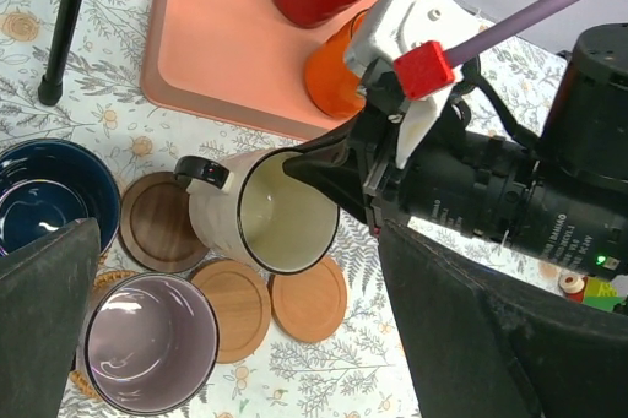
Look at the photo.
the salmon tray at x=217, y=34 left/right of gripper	left
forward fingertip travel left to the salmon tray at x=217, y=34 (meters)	0.33
